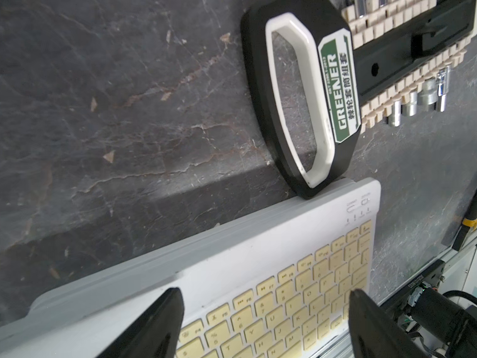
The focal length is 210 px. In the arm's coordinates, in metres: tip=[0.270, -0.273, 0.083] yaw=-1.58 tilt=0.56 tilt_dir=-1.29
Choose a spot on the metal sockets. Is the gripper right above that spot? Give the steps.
Metal sockets: at (412, 105)
Where the gripper would land: (230, 253)
Error right in the picture ≈ 0.210 m
Error up in the picture ≈ 0.080 m
Picture right, in the arm's axes = (cos(yaw), sin(yaw)) = (cos(-1.58), sin(-1.58)) = (-0.009, -1.000)
Picture up, in the arm's axes = (-sin(yaw), cos(yaw)) = (1.000, -0.009)
Move = error right × picture right + error up × picture up = 0.210 × (-0.009, -1.000) + 0.080 × (1.000, -0.009) = (0.078, -0.211) m
New position = tip + move = (0.270, -0.273) + (0.078, -0.211) = (0.348, -0.484) m
Distance to move = √(0.078² + (-0.211)²) = 0.225 m
Lined up (within 0.02 m)? 0.225 ≥ 0.02, so no
